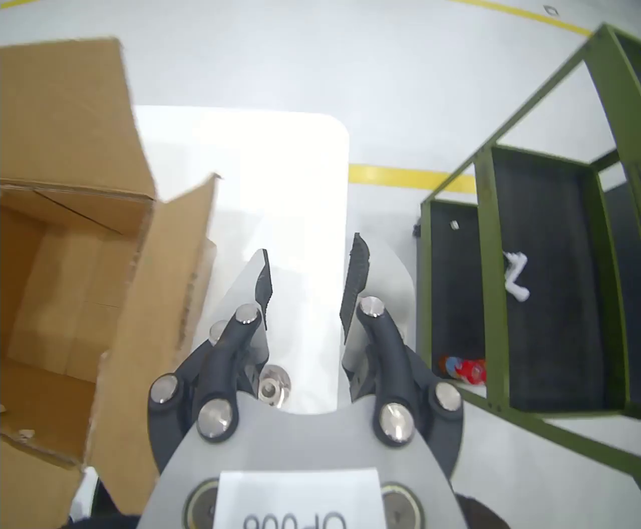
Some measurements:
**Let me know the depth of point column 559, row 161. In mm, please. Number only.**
614

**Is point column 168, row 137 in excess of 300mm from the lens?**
Yes.

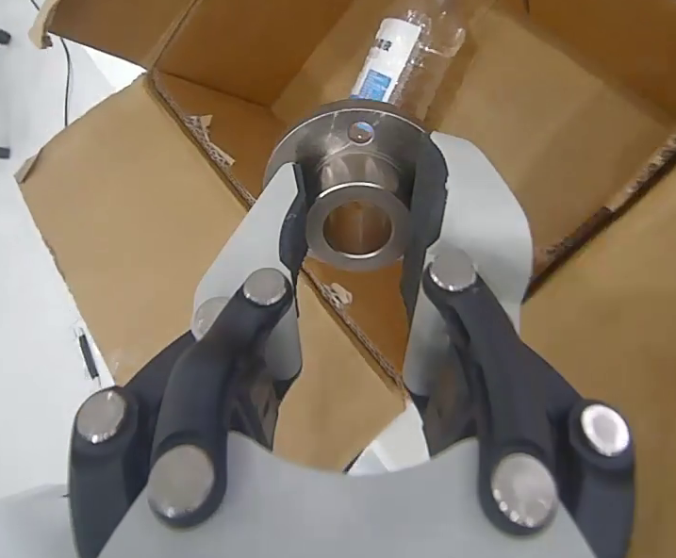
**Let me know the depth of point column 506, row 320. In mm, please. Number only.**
83

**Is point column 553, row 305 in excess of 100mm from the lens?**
Yes.

